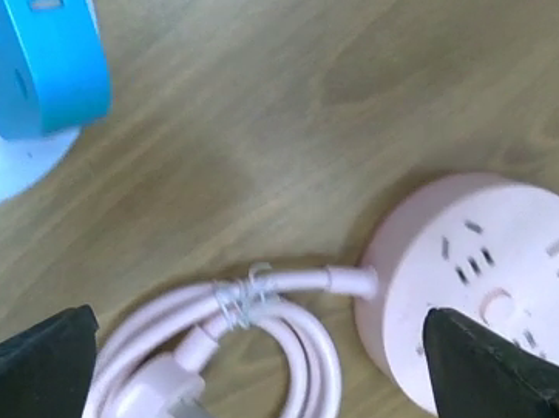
[request] How far does the camera sit from the surface at column 318, row 127? Answer in centimetres. Tell me briefly.
[reply] Maybe 23.3 centimeters.
[request] hey which is further back, the surface at column 491, row 387 or the surface at column 473, row 111
Tell me briefly.
[reply] Farther: the surface at column 473, row 111
[request] What's the distance from my viewpoint to the surface at column 275, row 156? Answer in centimetres. Tell me briefly.
[reply] Looks like 23.1 centimeters.
[request] What's the depth of the surface at column 133, row 361 in this frame? Answer in centimetres. Tell me briefly.
[reply] The surface at column 133, row 361 sits about 21.6 centimeters away.
[request] Give the 3D distance separating the surface at column 133, row 361 and the surface at column 261, row 349. Answer in centimetres. Tell me briefly.
[reply] I'd say 5.4 centimeters.
[request] what depth is the surface at column 374, row 298 at
Answer in centimetres. Tell me briefly.
[reply] About 23.3 centimeters from the camera.
[request] How far back from the lens is the surface at column 261, row 349? Answer in centimetres. Tell me briefly.
[reply] Around 24.6 centimeters.
